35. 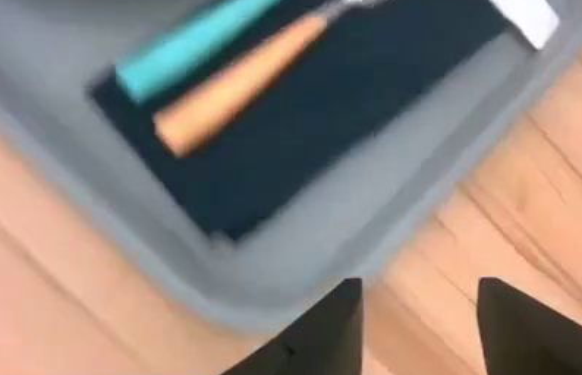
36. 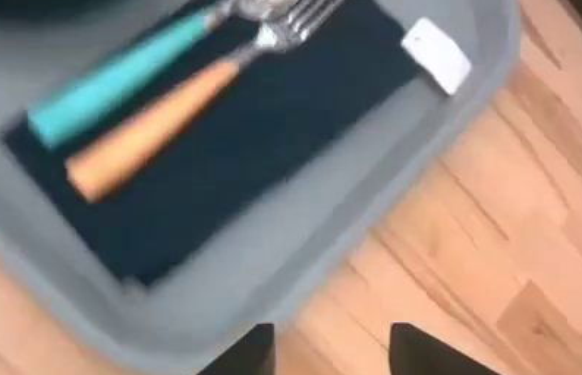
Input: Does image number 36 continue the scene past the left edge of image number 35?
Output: No.
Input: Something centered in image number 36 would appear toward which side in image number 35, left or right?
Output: Right.
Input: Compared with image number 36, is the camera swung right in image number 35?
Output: No.
